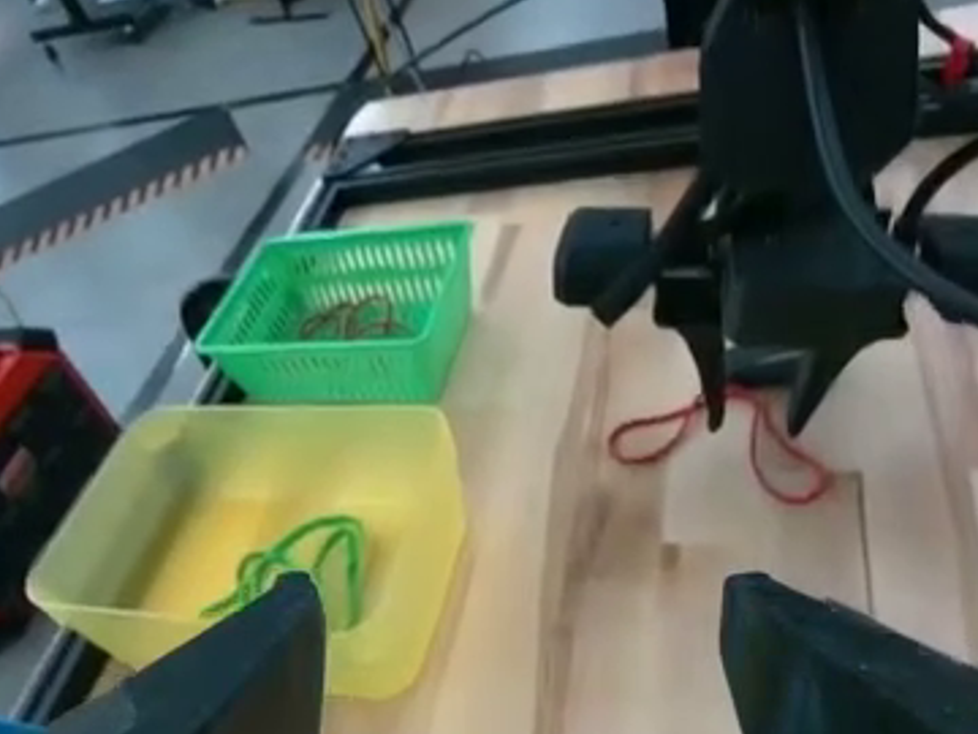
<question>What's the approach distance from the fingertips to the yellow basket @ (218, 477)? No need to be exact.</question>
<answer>0.37 m</answer>
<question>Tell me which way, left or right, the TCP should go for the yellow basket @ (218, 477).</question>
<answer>left</answer>
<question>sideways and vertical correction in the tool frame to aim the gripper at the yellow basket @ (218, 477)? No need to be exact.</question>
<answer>left: 0.14 m, down: 0.13 m</answer>
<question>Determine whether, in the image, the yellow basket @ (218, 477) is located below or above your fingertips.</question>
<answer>above</answer>
